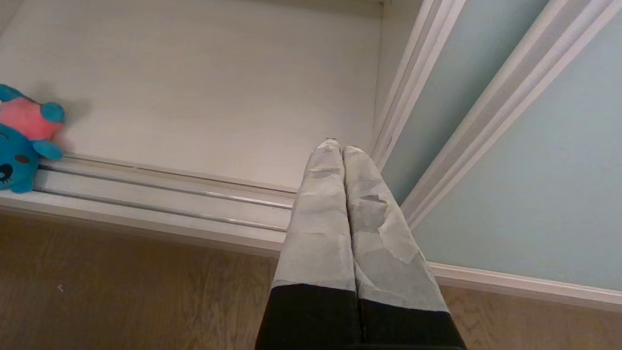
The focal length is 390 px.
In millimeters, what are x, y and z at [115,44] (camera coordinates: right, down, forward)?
(-418, -279, 822)

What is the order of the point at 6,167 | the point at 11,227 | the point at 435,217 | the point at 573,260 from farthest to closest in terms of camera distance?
the point at 11,227 > the point at 6,167 > the point at 573,260 > the point at 435,217

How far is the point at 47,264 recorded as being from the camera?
27.95 inches

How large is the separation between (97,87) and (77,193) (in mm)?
223

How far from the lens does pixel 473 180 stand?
0.382 metres

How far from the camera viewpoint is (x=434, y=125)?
14.42 inches

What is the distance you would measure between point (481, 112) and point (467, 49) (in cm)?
5.1

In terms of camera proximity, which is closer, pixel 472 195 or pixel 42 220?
pixel 472 195

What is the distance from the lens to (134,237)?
74.7 centimetres

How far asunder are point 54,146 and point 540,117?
2.427 feet

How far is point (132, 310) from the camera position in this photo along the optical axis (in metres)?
0.691

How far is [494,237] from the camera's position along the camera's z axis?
0.523m

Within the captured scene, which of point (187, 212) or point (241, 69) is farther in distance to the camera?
point (241, 69)

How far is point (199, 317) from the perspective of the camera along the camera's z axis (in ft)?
2.288

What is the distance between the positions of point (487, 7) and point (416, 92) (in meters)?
0.093

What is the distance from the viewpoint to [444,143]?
39.2cm

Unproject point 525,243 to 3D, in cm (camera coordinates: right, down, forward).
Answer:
(28.9, 9.2, 52.6)

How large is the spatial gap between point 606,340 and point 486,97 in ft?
2.421

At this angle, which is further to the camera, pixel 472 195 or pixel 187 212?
pixel 187 212

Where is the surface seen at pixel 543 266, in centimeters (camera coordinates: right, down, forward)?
(36.4, 14.4, 61.1)

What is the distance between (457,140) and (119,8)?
0.839 metres

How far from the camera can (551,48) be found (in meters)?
0.227

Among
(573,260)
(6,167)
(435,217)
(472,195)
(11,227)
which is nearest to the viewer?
(472,195)
